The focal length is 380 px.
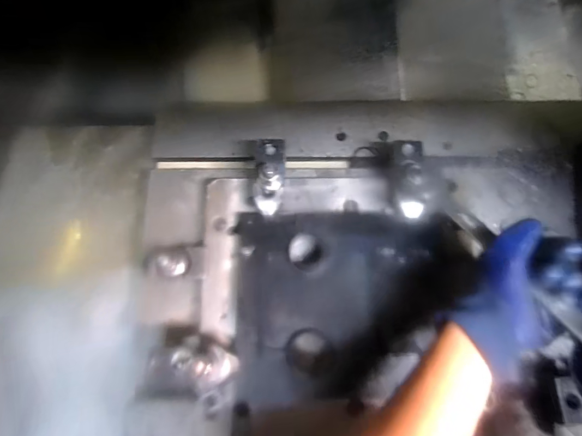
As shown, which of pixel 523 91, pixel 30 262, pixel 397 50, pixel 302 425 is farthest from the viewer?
pixel 523 91

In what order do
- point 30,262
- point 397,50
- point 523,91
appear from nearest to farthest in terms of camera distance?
point 30,262, point 397,50, point 523,91

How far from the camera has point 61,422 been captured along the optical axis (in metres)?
0.520

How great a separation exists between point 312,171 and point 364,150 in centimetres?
8.4

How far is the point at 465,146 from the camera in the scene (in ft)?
1.783

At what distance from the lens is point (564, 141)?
0.540 m

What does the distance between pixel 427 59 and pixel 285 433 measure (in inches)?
33.53

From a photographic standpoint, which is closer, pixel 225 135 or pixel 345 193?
pixel 345 193

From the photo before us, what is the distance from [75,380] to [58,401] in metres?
0.036

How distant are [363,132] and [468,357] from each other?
343 millimetres

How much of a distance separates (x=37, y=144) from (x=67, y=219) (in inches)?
6.46

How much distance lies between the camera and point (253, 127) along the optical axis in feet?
1.840

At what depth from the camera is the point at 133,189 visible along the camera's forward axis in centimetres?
56.7

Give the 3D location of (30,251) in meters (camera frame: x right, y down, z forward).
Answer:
(-0.382, 0.049, 0.546)

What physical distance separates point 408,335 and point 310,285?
125mm

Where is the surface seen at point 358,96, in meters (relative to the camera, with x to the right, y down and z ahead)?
(0.165, -0.298, 0.921)

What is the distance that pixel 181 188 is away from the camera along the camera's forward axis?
0.534 meters

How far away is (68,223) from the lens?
0.543 m

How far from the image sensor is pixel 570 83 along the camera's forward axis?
109.3 cm

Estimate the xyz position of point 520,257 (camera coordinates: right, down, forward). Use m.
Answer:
(0.212, 0.037, 0.351)

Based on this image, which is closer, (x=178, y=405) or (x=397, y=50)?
(x=178, y=405)

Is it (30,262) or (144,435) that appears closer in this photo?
(144,435)

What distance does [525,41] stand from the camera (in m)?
1.187
